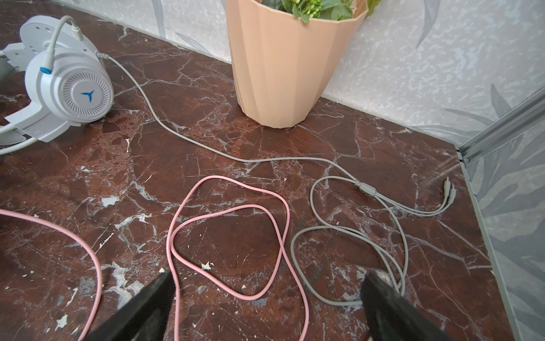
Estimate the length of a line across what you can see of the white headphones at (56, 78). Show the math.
True span ≈ 16.4 cm
Opposite edges: (56, 18), (56, 136)
Span in the image = 136 - 18 = 118 px
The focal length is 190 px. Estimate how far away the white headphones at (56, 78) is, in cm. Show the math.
Depth = focal length × true span / span in the image = 190 × 16.4 / 118 = 26.4 cm
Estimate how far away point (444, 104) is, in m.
0.419
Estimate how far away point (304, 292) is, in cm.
23.9
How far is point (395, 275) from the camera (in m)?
0.266
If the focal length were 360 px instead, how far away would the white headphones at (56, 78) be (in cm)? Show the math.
Depth = focal length × true span / span in the image = 360 × 16.4 / 118 = 50.0 cm
